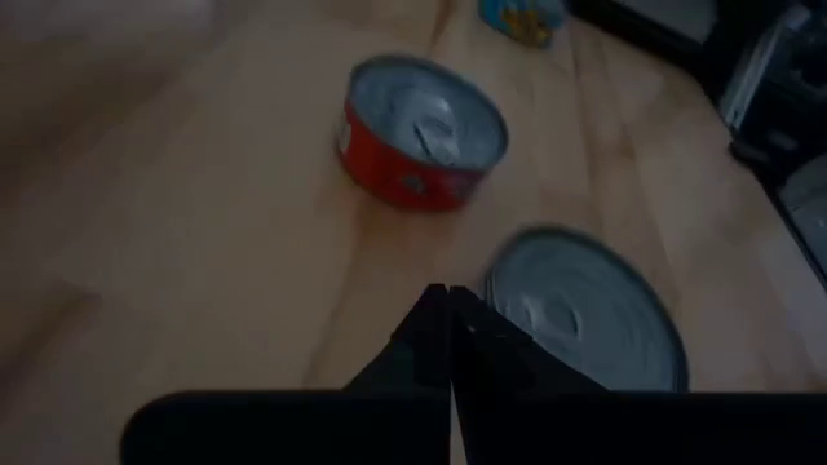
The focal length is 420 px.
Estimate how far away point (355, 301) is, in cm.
16.5
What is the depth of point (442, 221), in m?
0.21
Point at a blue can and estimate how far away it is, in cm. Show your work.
Pixel: (526, 20)
Edges: (489, 23), (562, 23)
Span in the image = 562 - 489 = 73 px
True span ≈ 7.0 cm
Distance = focal length * true span / span in the image = 420 * 7.0 / 73 = 40.3 cm
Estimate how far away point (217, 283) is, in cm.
15.0
